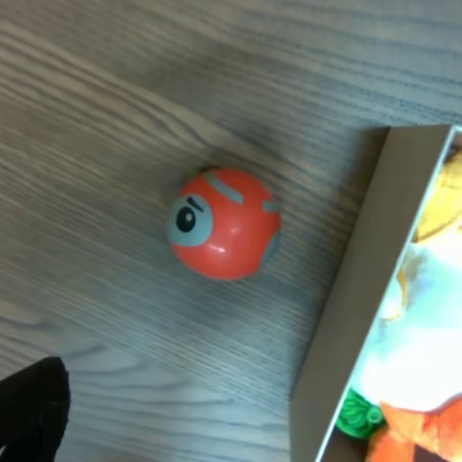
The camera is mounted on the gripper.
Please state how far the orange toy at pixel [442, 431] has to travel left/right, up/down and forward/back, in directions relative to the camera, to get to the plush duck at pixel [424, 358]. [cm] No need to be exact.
1 to the left, then 4 up, then 0 back
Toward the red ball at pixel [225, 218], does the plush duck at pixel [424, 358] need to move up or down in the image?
up
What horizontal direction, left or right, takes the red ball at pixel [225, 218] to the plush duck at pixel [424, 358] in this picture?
right
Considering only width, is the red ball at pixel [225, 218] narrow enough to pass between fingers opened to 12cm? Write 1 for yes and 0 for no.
1
